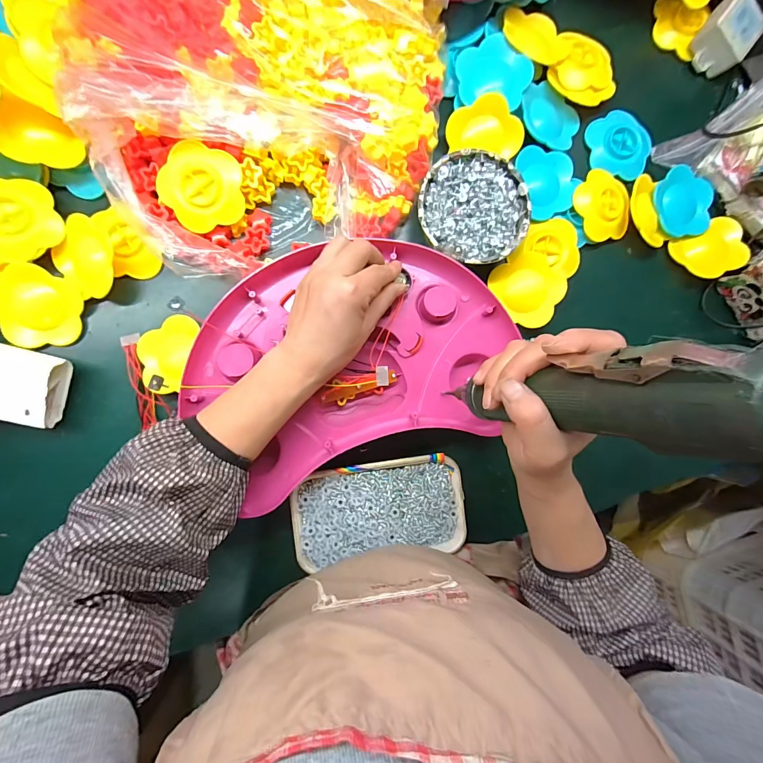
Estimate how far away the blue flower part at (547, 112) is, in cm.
41.0
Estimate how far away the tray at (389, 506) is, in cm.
38.8
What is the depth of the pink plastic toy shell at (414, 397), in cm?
36.5
